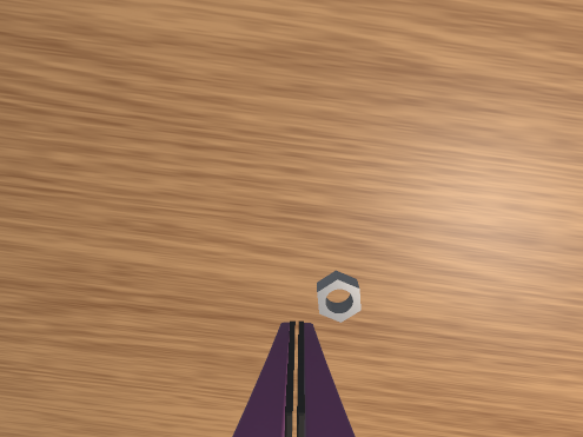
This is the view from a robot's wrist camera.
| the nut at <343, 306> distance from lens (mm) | 238 |
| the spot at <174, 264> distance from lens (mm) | 241 |
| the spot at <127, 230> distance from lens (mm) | 236 |
